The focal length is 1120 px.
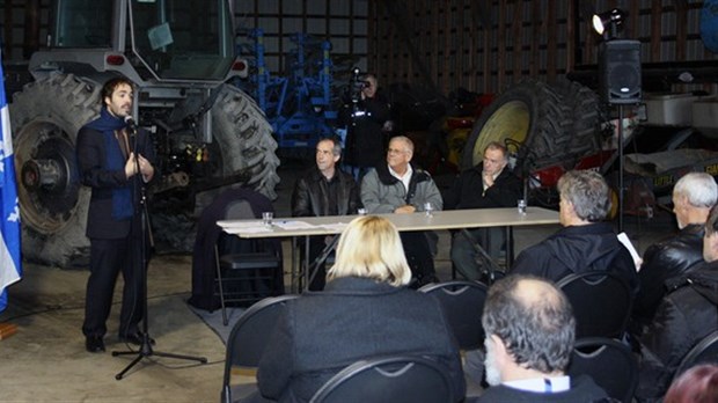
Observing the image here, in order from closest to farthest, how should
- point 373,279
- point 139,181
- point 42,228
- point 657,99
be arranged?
point 373,279
point 139,181
point 42,228
point 657,99

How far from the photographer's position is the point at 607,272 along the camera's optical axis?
4188mm

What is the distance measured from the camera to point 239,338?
12.1 feet

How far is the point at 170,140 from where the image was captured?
8.62 metres

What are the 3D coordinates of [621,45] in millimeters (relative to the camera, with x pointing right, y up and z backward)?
(1749, 1038, -7445)

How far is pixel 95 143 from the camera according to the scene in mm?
5707

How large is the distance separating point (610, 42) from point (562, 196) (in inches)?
128

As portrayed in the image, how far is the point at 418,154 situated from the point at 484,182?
831 centimetres

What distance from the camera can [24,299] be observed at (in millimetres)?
7199

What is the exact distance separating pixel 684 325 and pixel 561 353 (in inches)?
45.2

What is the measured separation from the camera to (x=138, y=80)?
835cm

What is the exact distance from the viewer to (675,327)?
340 cm

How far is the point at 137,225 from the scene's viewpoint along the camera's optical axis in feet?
19.1

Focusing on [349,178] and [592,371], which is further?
[349,178]

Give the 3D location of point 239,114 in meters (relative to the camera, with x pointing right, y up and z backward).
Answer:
(-0.97, 0.71, -9.01)

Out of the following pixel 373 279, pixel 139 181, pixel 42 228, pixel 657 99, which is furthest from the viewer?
pixel 657 99

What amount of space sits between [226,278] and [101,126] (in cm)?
150

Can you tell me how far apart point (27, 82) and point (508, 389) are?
8.02 m

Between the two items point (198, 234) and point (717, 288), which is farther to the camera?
point (198, 234)

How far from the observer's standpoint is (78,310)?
270 inches

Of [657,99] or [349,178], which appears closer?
[349,178]

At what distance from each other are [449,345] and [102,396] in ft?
7.90

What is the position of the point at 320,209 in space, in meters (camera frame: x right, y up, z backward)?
(-0.24, -0.05, -6.83)
